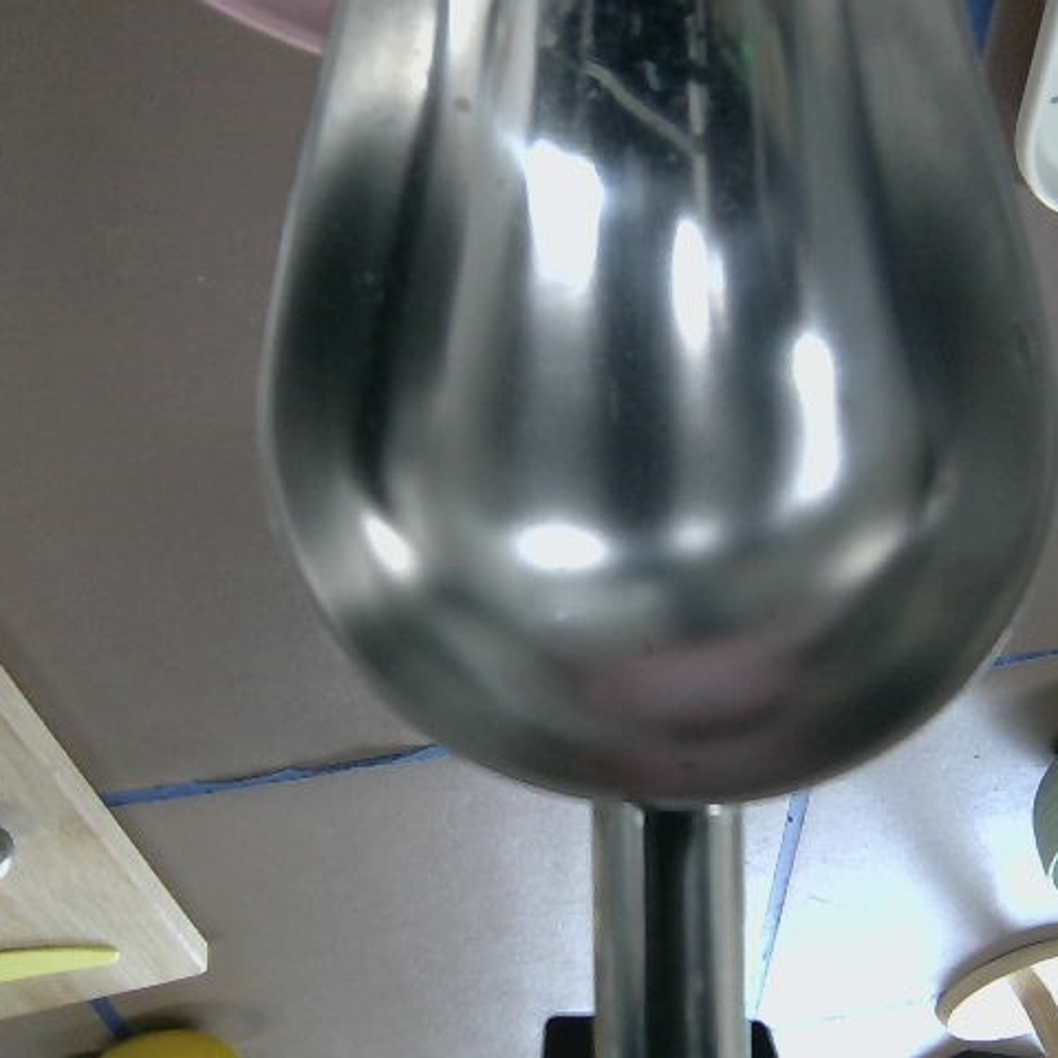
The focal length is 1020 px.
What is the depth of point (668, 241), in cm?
9.3
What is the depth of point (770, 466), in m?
0.101
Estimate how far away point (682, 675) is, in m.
0.104
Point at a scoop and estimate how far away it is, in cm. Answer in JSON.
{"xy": [660, 402], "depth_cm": 9.7}
